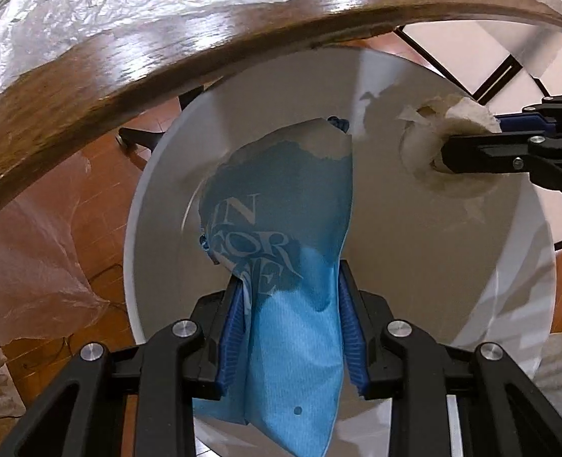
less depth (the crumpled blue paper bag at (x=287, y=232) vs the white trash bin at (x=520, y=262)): the crumpled blue paper bag
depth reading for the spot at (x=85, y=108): 2.4 in
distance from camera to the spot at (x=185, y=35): 2.7 in
